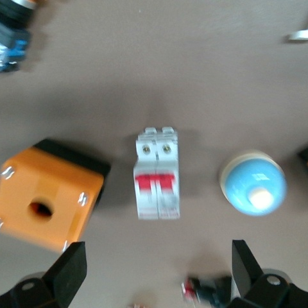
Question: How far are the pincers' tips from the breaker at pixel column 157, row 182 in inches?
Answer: 2 inches

